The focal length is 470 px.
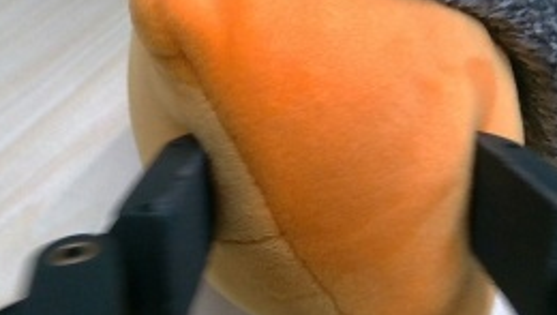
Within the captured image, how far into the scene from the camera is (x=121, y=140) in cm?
20.9

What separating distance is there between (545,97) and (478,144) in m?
0.042

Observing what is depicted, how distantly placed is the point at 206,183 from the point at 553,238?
0.188 feet

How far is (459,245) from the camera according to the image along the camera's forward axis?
90 mm

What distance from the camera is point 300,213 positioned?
3.26 inches

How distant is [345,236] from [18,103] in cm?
19.4

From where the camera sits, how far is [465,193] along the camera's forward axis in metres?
0.088

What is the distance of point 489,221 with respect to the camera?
0.279 ft

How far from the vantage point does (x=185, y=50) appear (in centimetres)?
7.9

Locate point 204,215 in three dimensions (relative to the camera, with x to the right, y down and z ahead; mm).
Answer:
(-13, 10, 85)

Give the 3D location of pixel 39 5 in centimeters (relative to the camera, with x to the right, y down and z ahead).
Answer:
(-13.4, -8.6, 26.0)

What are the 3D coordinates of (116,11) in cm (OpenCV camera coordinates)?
(-9.1, -8.3, 26.1)

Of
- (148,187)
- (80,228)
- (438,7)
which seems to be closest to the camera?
(148,187)

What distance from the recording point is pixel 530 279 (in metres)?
0.074

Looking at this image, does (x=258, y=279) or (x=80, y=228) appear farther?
(x=80, y=228)

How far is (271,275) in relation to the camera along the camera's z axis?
0.294ft

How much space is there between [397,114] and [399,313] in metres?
0.039

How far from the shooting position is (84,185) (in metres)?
0.196

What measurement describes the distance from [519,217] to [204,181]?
0.054 m

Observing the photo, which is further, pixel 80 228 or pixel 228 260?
pixel 80 228

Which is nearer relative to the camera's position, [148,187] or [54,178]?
[148,187]

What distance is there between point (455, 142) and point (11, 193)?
0.584 feet

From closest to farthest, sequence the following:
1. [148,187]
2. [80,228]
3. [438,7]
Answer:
1. [148,187]
2. [438,7]
3. [80,228]
